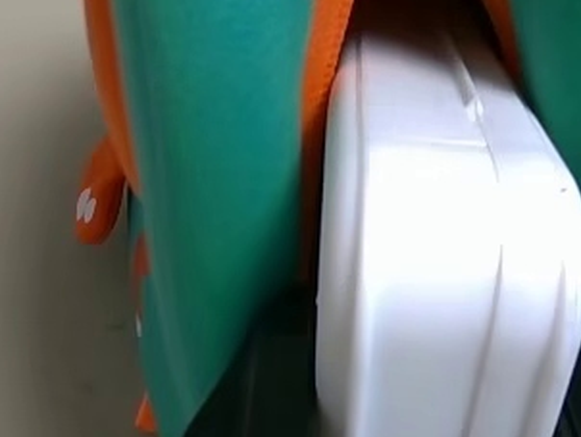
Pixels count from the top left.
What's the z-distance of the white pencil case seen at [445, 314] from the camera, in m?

roughly 0.079 meters

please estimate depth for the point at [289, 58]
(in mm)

roughly 107 millimeters

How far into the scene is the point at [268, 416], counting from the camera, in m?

roughly 0.088 meters

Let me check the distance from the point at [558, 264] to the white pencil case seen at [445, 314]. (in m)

roughly 0.013 meters

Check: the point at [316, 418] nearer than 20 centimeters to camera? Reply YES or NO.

YES

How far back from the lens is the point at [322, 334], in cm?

roughly 9.0 centimeters

